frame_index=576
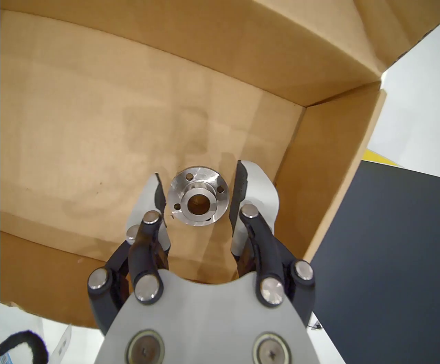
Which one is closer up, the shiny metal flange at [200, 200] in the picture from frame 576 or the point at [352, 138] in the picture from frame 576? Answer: point at [352, 138] in the picture from frame 576
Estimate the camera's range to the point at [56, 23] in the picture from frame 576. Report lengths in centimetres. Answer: 11.3
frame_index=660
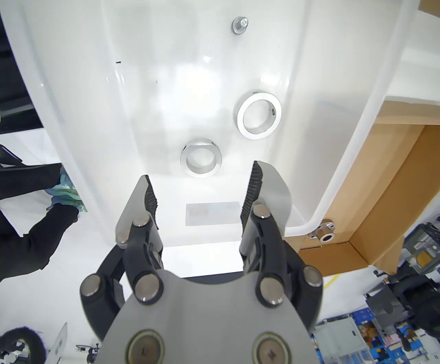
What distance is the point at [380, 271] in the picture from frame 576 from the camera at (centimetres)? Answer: 52.8
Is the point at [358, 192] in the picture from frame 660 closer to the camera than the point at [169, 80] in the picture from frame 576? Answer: No
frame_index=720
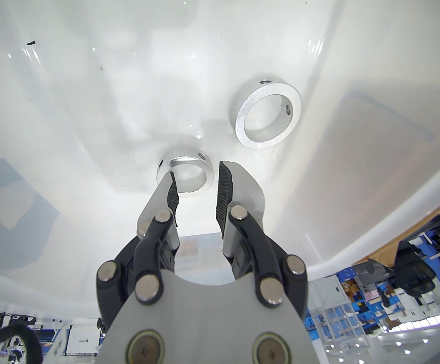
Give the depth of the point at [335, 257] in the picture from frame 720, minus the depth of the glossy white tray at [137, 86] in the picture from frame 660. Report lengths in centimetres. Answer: -4.5
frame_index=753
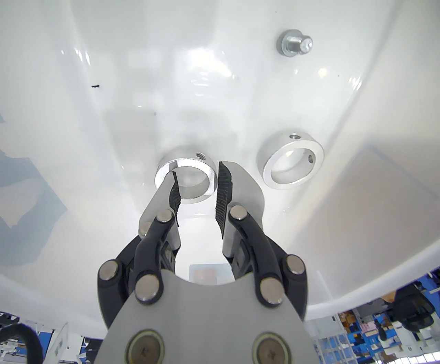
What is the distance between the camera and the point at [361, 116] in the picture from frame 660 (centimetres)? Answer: 9.9
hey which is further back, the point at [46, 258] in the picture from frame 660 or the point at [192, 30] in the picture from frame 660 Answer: point at [46, 258] in the picture from frame 660
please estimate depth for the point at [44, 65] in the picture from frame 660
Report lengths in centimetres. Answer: 7.7
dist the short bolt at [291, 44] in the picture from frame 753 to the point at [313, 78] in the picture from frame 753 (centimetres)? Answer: 3.3
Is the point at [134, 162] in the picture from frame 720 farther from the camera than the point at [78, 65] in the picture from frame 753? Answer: Yes
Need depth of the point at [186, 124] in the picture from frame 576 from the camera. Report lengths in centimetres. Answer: 14.0
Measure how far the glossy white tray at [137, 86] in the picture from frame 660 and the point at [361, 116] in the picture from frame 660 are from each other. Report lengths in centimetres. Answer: 18.8
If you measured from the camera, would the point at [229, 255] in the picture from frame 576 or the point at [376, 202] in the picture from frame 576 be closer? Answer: point at [229, 255] in the picture from frame 576
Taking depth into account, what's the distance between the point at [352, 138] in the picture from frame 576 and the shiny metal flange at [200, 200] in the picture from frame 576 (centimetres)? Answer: 11.8
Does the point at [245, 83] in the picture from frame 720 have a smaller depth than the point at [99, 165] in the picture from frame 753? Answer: Yes
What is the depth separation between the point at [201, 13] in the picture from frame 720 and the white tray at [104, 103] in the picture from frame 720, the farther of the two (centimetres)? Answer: 2.5
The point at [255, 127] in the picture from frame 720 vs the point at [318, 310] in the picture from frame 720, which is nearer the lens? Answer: point at [255, 127] in the picture from frame 720
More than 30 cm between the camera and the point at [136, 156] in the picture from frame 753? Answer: No
